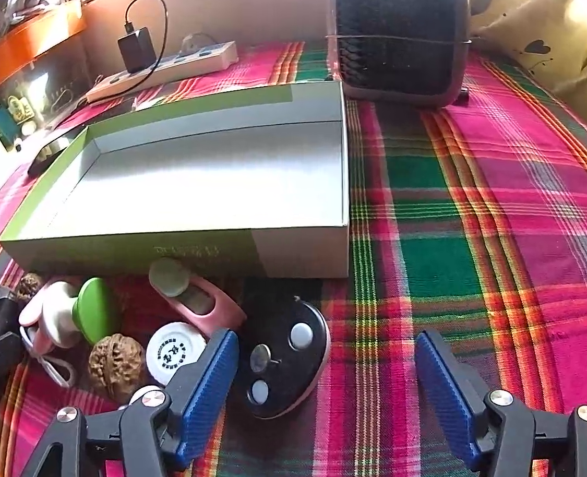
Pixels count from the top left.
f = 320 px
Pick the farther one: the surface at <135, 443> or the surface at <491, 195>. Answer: the surface at <491, 195>
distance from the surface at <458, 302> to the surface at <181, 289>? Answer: 4.7 inches
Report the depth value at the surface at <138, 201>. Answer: 8.1 inches
